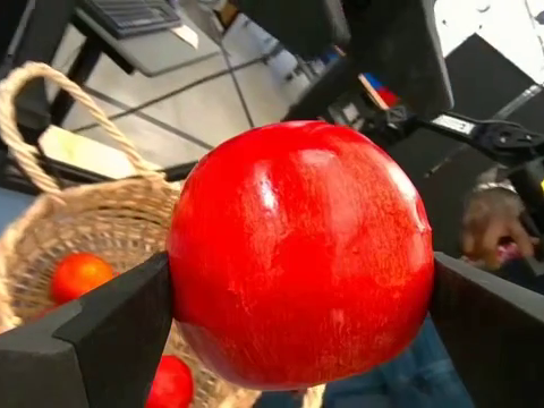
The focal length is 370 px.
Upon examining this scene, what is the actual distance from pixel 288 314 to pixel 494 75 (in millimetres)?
2396

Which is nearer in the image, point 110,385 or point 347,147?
point 110,385

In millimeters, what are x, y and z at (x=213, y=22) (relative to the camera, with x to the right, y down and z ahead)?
(-683, -2126, 4274)

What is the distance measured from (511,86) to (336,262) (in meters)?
2.349

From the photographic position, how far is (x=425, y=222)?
97mm

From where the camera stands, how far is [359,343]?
0.087 metres

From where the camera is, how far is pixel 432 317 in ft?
0.327

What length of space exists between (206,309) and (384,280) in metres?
0.043

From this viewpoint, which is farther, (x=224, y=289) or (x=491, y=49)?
(x=491, y=49)

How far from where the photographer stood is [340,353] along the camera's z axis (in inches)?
3.41

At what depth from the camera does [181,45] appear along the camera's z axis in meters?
1.163

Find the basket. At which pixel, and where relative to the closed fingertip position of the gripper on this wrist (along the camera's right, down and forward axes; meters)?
(47, 249), offset (-0.298, 0.039, 0.353)

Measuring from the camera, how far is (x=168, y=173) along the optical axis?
0.598m

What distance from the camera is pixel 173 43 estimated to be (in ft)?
3.708

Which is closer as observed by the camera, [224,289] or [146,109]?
[224,289]

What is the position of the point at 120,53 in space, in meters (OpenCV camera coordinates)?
(-0.367, -0.364, 0.881)

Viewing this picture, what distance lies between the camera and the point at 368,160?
0.095 m

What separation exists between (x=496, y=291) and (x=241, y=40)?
5.436 m
